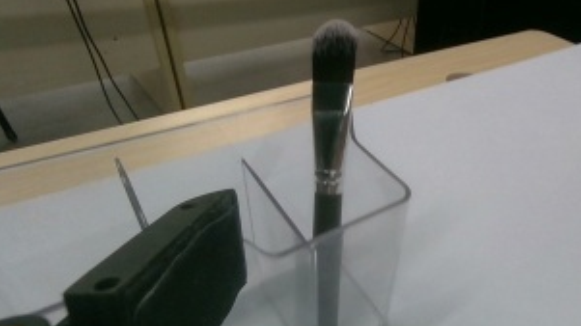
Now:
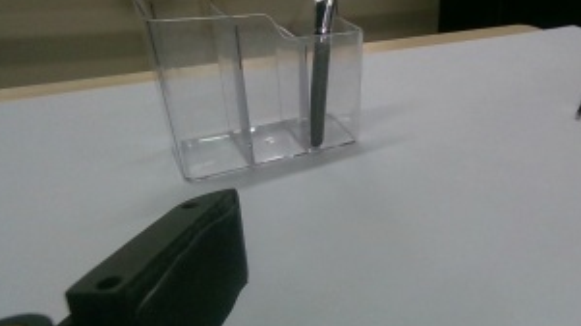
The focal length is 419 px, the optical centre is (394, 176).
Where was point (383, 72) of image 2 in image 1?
[394, 144]
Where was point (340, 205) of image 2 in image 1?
out of view
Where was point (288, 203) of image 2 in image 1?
out of view
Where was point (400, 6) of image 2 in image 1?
out of view
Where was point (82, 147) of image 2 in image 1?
out of view
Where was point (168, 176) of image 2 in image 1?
out of view
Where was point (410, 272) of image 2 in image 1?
out of view
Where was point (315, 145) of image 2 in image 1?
out of view
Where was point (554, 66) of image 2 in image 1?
out of view
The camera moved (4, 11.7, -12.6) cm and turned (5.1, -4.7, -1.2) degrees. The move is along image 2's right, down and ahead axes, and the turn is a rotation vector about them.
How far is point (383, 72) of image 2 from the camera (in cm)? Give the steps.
Same point in image 1: (394, 144)
Lens distortion: small
Without the rotation = (394, 144) rotated by (-5.1, 4.7, 1.2) degrees = (429, 182)
Shift in y = 182 − 72 = 110 px
Pixels from centre = 182 − 176 = 6 px
Depth = (focal length × move down − pixels from centre × move ahead) ÷ shift = (419 × 11.7 − 6 × (-12.6)) ÷ 110 = (4902.3 − (-75.6)) ÷ 110 = 4977.9 ÷ 110 = 45.3 cm
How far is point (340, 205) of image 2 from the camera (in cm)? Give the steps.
Same point in image 1: out of view, so can't triangulate
Depth ≈ 25.7 cm
